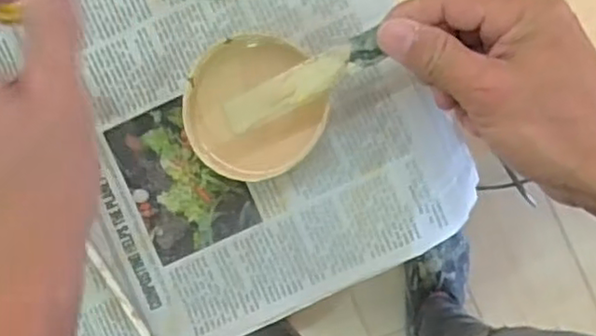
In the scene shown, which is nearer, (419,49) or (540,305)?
(419,49)

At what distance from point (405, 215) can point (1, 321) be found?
0.242 metres

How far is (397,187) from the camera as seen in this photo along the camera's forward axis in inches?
16.26

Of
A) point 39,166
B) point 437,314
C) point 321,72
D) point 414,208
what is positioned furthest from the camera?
point 437,314

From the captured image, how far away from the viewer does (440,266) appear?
115.0cm

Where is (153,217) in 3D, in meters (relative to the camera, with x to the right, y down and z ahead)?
(-0.093, 0.032, 0.427)

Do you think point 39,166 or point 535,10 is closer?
point 39,166

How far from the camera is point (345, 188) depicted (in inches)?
16.57

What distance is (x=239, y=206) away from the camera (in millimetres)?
426

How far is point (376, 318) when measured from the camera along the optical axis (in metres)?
1.236

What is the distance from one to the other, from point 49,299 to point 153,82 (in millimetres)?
197

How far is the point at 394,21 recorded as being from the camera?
34.4 centimetres

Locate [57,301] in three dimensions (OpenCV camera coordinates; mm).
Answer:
(-96, 54, 264)

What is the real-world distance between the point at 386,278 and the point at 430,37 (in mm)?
929

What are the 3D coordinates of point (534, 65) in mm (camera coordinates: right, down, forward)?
(108, -47, 309)

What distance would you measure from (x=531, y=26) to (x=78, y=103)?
0.688 ft

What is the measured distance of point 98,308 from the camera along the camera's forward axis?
1.395ft

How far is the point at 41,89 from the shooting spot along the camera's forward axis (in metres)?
0.252

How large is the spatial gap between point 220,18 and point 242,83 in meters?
0.050

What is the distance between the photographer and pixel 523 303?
118.4 cm

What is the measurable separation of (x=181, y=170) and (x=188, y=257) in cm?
5.6

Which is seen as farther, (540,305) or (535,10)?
(540,305)

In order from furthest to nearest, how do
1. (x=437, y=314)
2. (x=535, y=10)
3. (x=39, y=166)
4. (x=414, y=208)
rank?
(x=437, y=314), (x=414, y=208), (x=535, y=10), (x=39, y=166)
